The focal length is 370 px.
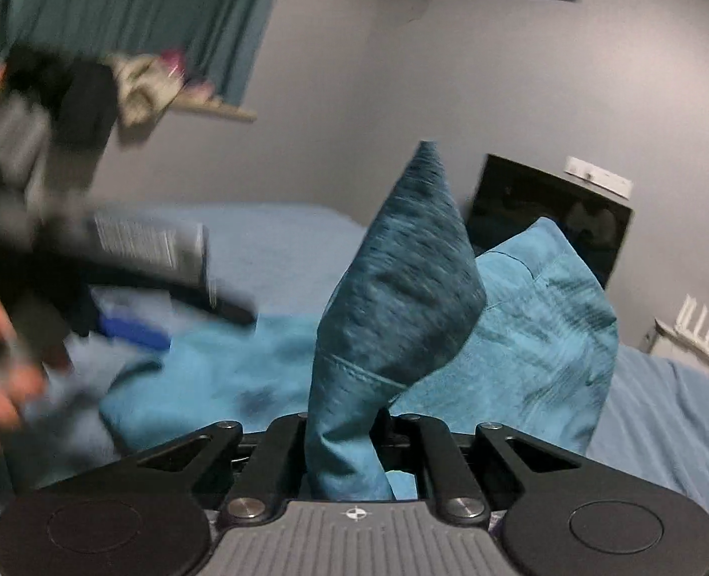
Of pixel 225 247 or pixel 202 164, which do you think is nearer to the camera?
pixel 225 247

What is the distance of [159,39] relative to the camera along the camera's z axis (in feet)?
4.53

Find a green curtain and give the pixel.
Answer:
[128,6]

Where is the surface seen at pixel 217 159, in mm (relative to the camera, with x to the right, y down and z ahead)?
(-767, -728, 1929)

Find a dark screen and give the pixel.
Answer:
[549, 211]

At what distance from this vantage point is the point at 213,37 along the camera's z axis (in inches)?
59.89

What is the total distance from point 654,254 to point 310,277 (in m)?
1.81

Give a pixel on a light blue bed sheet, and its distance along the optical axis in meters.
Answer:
[273,246], 0.927 meters

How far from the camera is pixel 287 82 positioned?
6.647 feet

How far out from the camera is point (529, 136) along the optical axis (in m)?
1.85

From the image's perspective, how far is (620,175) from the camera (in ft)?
5.15

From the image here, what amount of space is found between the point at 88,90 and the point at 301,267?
49.14 inches

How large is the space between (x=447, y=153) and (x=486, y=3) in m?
1.13

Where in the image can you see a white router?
(688, 332)

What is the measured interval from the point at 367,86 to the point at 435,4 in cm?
81.3

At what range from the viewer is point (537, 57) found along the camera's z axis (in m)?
1.72

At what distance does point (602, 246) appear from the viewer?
5.094ft

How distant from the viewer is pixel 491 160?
71.49 inches

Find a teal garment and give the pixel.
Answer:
(514,341)

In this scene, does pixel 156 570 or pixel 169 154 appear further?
pixel 169 154

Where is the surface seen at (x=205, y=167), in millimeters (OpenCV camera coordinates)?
(-825, -673, 1890)

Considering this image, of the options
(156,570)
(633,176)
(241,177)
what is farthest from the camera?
(241,177)
